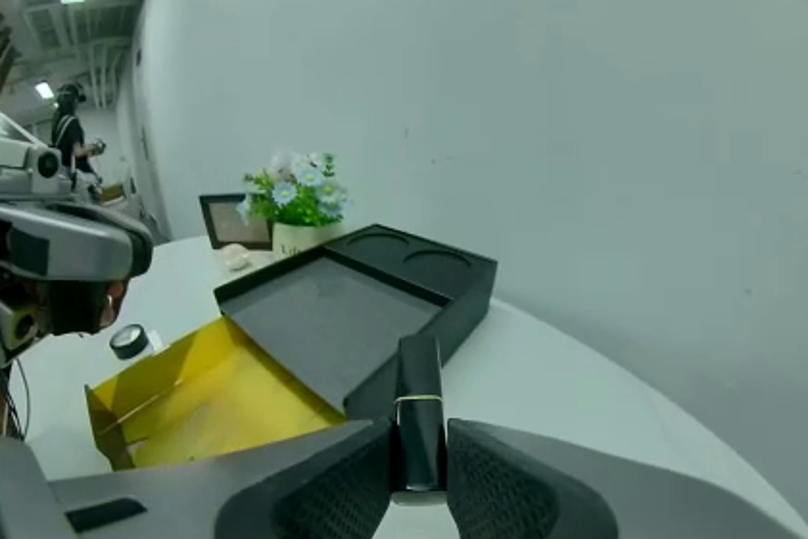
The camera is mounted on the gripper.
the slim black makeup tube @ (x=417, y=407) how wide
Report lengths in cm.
~2.1 centimeters.

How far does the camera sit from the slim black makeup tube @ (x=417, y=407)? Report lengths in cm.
~12.0 centimeters.

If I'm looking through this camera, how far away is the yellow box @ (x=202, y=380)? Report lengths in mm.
~246 millimeters.

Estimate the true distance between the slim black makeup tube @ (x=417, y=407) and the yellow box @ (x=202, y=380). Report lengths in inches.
~10.2 inches.

